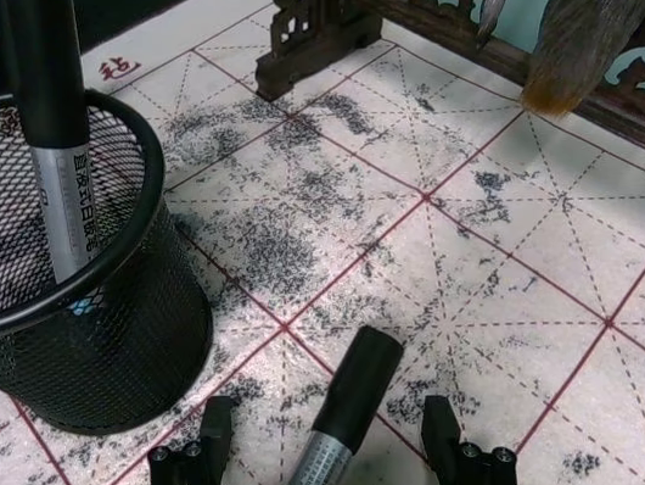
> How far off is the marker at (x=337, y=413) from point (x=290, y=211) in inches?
4.2 in
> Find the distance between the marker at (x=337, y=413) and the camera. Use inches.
6.6 in
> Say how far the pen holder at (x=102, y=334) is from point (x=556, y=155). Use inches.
9.6 in
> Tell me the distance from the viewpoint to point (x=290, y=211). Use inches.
9.5 in
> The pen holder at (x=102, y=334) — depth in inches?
5.2 in
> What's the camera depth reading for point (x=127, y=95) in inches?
11.6 in
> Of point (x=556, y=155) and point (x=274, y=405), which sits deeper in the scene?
point (x=556, y=155)
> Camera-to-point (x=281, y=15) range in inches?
10.4 in
